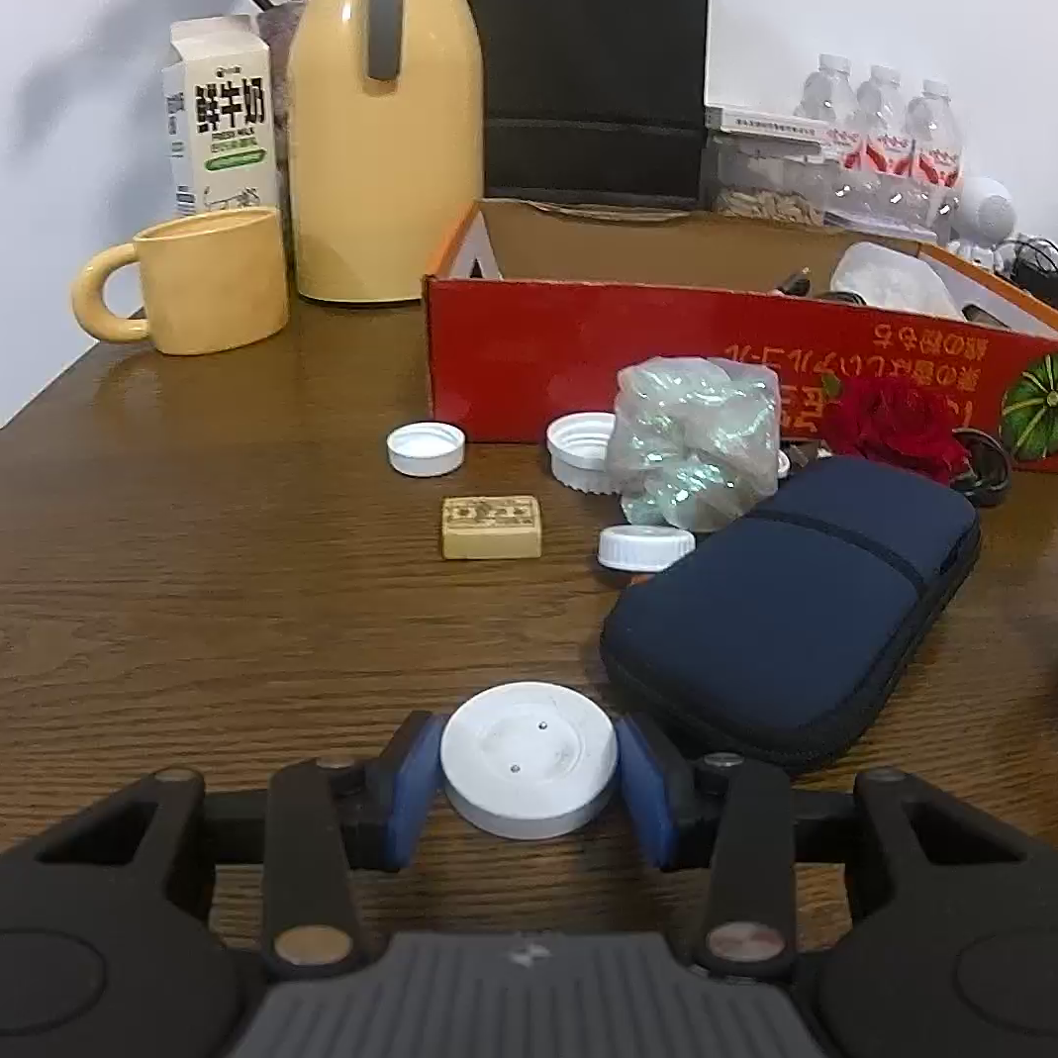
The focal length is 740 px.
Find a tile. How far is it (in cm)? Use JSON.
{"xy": [490, 528], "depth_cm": 23.3}
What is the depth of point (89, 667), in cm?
19.0
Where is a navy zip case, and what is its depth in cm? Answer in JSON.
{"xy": [795, 610], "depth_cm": 17.3}
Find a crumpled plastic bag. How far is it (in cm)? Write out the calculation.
Location: (691, 451)
Endpoints: (608, 445), (779, 445)
Span in the image = 779 − 608 = 171 px
Actual span ≈ 5.5 cm
Depth = focal length × actual span ÷ span in the image = 740 × 5.5 ÷ 171 = 23.8 cm
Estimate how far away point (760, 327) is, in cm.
27.1
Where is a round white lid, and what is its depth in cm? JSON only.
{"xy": [529, 768], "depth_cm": 15.5}
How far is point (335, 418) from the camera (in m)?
0.329
